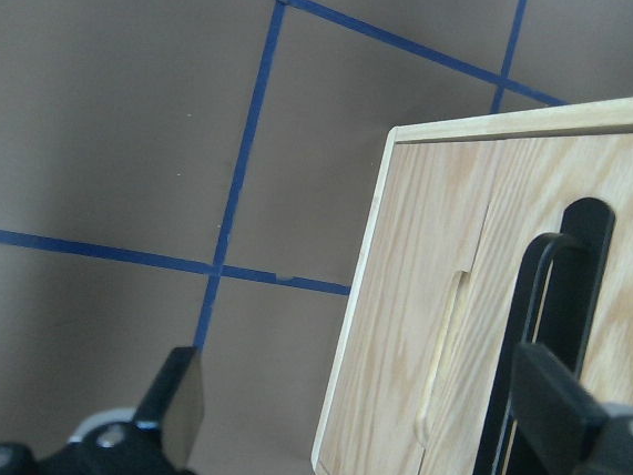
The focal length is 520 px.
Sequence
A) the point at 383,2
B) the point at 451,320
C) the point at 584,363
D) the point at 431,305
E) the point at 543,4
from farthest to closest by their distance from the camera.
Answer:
the point at 543,4 > the point at 383,2 > the point at 431,305 > the point at 451,320 > the point at 584,363

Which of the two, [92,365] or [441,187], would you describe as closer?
[441,187]

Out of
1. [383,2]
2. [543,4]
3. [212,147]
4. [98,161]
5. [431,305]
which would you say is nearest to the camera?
[431,305]

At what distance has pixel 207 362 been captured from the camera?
455mm

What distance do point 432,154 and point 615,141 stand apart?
162 millimetres

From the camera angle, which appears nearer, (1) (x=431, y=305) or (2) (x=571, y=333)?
(2) (x=571, y=333)

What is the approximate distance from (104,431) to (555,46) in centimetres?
57.5

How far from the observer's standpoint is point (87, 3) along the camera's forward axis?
38.1 cm

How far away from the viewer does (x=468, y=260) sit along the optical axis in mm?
344

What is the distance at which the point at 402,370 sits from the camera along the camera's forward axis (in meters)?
0.39

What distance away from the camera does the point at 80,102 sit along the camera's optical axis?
0.39 m

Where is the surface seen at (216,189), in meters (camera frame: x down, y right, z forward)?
(-0.040, -0.084, 0.435)

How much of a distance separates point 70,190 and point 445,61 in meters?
0.35

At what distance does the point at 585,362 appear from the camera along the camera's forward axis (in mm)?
250

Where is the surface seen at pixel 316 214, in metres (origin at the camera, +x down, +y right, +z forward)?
(-0.021, 0.000, 0.470)

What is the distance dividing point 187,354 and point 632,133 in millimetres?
233

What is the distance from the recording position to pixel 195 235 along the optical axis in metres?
0.43

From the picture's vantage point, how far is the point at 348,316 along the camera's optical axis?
48.7 centimetres

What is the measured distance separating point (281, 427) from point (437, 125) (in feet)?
1.01

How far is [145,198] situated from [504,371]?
0.30 metres

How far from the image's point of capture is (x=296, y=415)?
0.49 metres

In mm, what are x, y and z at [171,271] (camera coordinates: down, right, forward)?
(28, -121, 432)

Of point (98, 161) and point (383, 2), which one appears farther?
point (383, 2)
